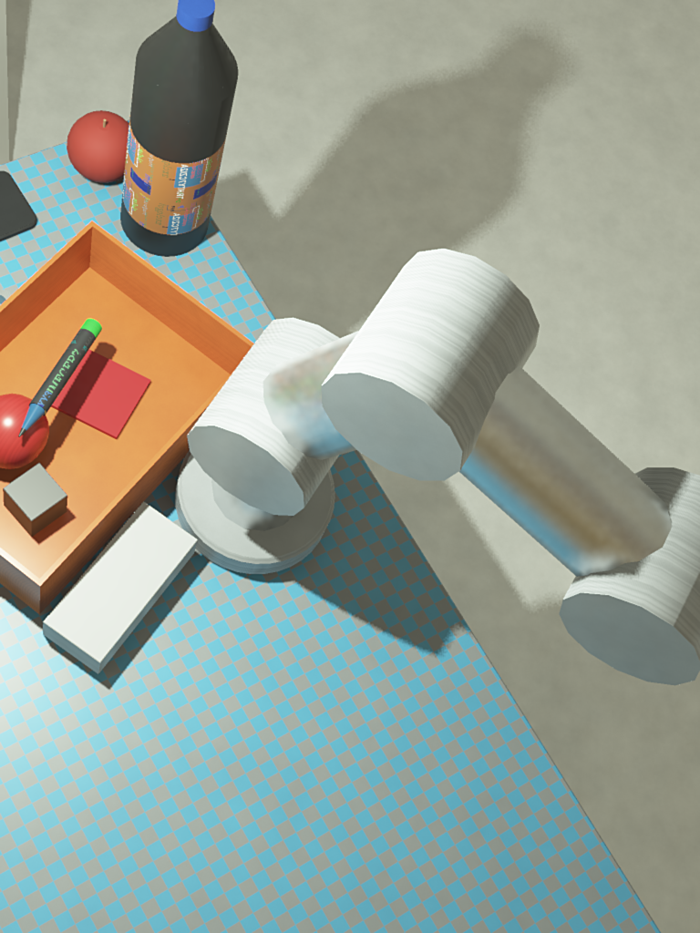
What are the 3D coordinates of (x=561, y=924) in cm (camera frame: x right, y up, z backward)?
(18.0, -39.2, -122.2)

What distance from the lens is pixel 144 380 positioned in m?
1.345

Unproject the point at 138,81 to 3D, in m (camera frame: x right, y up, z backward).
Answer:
(-0.180, 0.327, -1.215)

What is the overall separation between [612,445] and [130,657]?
1087 millimetres

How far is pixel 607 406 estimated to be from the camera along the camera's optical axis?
7.101 feet

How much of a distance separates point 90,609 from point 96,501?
0.385ft

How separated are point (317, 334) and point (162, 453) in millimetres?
197

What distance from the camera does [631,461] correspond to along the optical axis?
2.133 meters

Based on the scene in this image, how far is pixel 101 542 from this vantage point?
1.265 metres

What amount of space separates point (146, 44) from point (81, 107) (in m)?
1.032

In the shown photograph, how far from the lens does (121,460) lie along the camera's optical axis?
1.312 metres

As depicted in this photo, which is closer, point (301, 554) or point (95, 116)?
point (301, 554)

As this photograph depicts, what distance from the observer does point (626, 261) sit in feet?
7.492

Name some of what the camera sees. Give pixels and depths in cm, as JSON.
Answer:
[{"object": "marker", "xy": [61, 373], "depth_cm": 125.7}, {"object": "block", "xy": [35, 499], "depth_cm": 123.9}]

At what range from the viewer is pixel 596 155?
236.1cm

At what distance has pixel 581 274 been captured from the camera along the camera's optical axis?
88.81 inches

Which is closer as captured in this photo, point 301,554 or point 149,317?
point 301,554
